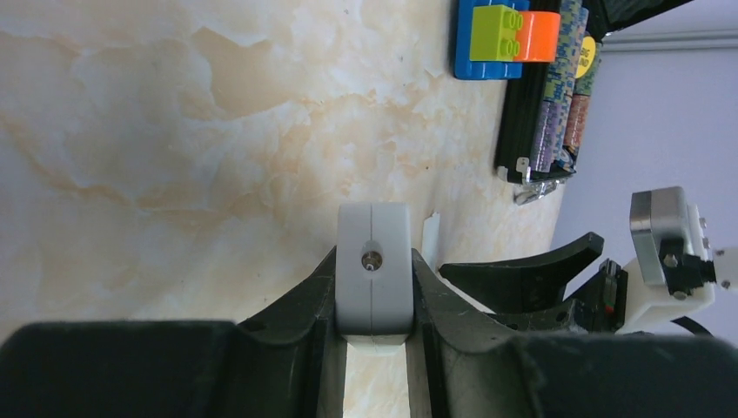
### I need to know if pixel (250, 54) is closer than 30 cm to the camera.
yes

### In terms of depth, which comes first from the camera: pixel (50, 94) or pixel (458, 117)?
pixel (50, 94)

### How much distance separates the camera from pixel (179, 141)? Give it in centimeters. Round it. Number only.
12

### How far from the camera would you say pixel (163, 31) is? Give it in centimeters. Round it. Number only.
11

### How far away from the viewer does pixel (646, 35) sit? Give it in centimeters. Round it. Number only.
79

### Estimate the distance from the camera to pixel (524, 37). Give it in centimeters. Round it. Number only.
25

